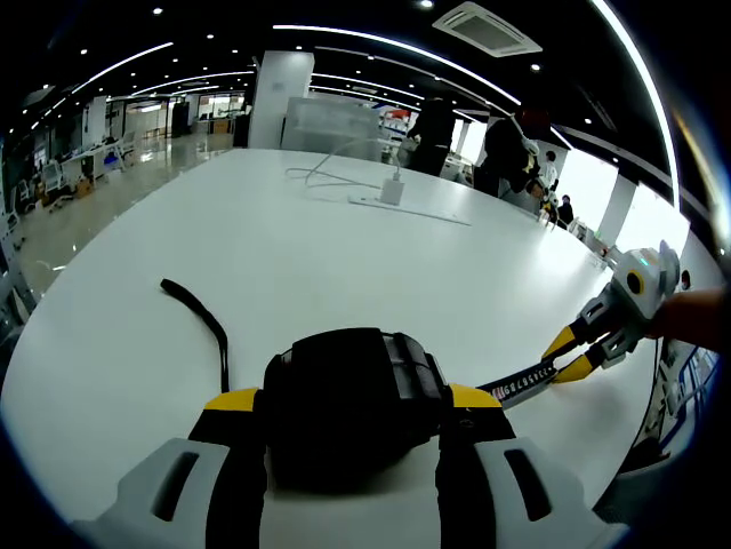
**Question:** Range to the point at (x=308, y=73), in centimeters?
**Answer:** 359.3 cm

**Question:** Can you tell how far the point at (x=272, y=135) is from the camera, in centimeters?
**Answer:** 416.3 cm

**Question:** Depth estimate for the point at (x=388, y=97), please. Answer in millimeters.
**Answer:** 5140 mm

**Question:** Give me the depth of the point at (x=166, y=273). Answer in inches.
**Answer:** 8.0 in

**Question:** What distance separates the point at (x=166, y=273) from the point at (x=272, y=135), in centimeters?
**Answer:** 517.5 cm

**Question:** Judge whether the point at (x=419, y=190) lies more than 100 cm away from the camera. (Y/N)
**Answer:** N

